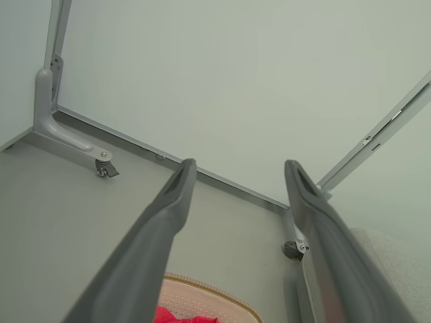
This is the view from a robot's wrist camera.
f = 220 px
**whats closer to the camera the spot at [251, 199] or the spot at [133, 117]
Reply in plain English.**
The spot at [133, 117] is in front.

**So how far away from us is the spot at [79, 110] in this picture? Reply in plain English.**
About 71.7 centimeters from the camera.

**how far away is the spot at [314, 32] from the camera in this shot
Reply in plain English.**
Looks like 54.6 centimeters.

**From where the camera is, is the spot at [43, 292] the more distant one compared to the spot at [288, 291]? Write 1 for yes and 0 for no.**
0

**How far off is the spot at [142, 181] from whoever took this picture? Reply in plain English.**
Close to 75.6 centimeters.

